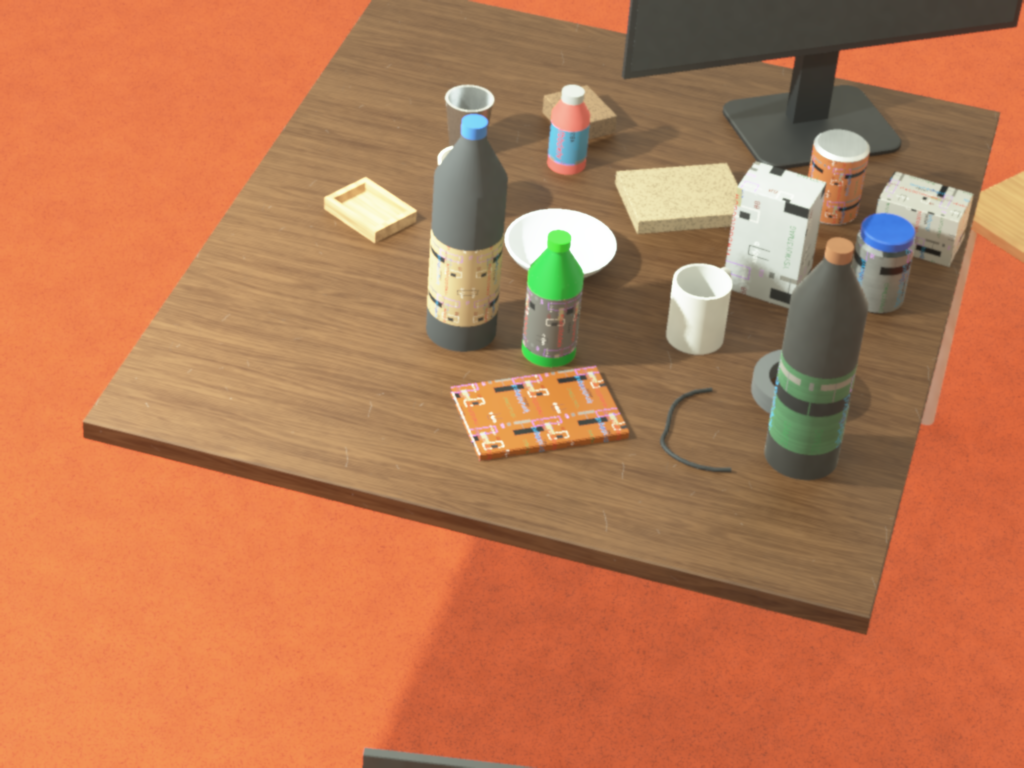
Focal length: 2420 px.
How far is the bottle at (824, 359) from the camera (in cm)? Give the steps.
Real span ≈ 8.7 cm
Endpoints: (781, 351), (856, 366)
Span in pixels = sqrt((856 - 781)^2 + (366 - 351)^2) = 76 px
Depth = focal length * real span / span in pixels = 2420 * 8.7 / 76 = 277.0 cm
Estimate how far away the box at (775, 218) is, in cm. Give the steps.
Real span ≈ 17.3 cm
Endpoints: (761, 299), (784, 170)
Span in pixels = sqrt((784 - 761)^2 + (299 - 170)^2) = 131 px
Depth = focal length * real span / span in pixels = 2420 * 17.3 / 131 = 319.6 cm
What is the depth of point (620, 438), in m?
2.89
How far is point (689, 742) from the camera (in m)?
3.66
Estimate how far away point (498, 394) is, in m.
2.92
